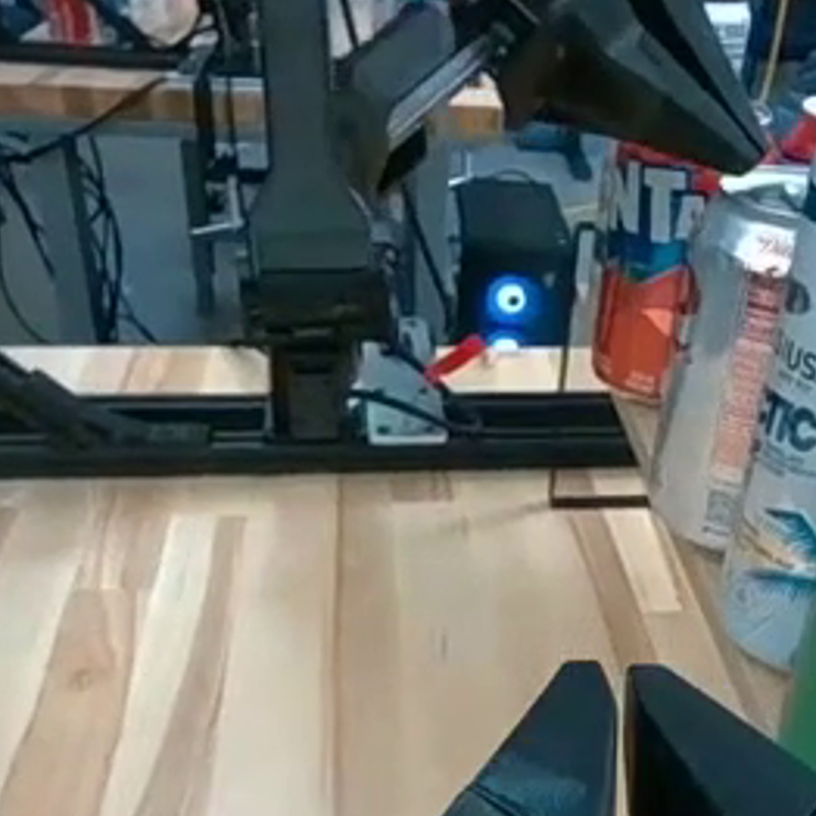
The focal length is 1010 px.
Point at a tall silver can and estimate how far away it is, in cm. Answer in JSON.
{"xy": [739, 256], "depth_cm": 30.2}
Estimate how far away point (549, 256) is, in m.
2.01
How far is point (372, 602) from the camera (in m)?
0.55
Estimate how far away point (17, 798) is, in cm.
42.7
